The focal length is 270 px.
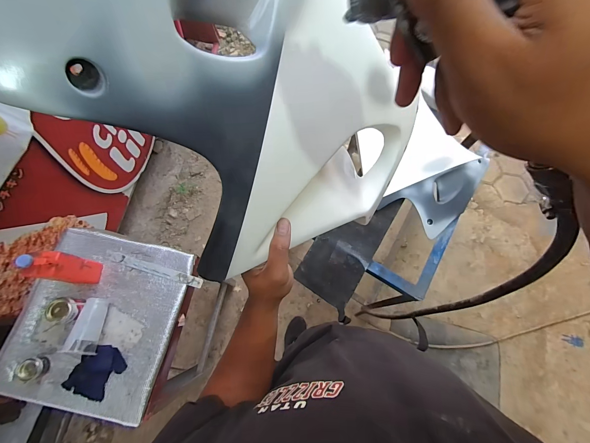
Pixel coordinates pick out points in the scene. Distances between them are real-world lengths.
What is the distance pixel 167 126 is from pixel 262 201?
129 mm

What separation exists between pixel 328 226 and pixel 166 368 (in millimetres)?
746

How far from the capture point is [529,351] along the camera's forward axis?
4.793ft

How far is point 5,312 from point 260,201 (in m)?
1.243

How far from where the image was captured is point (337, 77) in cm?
34.1

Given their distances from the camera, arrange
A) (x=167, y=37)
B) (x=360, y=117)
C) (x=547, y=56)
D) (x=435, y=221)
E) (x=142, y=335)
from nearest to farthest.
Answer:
(x=547, y=56) → (x=167, y=37) → (x=360, y=117) → (x=142, y=335) → (x=435, y=221)

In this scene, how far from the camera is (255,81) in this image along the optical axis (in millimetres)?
252

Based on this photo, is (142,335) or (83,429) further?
(83,429)

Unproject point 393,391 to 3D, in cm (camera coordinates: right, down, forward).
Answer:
(11.1, 19.0, 30.2)

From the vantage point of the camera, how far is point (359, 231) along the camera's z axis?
0.893 metres

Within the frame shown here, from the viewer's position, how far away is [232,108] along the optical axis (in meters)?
0.242

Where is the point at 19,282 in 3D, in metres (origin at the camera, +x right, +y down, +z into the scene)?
(-1.017, 0.224, 0.991)

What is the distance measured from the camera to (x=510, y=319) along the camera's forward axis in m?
1.482

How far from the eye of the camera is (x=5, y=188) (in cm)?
88.8

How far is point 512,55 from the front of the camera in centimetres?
10.7

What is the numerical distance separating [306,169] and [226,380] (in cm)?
33.4

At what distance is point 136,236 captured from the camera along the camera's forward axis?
5.157 feet

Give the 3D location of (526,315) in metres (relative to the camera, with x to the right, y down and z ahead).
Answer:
(1.309, 0.528, 1.518)

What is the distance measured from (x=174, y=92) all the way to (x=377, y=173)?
1.390 ft

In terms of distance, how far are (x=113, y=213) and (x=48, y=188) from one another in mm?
371

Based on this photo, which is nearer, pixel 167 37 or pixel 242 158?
pixel 167 37

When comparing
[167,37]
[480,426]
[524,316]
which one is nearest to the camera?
[167,37]
